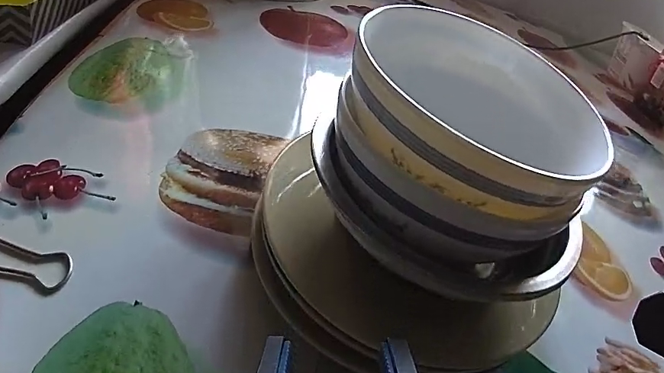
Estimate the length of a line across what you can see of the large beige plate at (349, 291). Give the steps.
Actual span ≈ 12.4 cm
Edges: (262, 196), (516, 353)
Span in pixels = √((516 - 262)² + (353 - 196)²) = 299 px
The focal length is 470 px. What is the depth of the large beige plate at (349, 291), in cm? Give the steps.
Depth = focal length · actual span / span in pixels = 470 · 12.4 / 299 = 19.5 cm
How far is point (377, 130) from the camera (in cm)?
15.2
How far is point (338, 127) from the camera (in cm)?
17.8
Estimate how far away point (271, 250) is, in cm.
18.3
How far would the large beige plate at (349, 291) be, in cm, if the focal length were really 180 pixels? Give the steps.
Depth = focal length · actual span / span in pixels = 180 · 12.4 / 299 = 7.5 cm
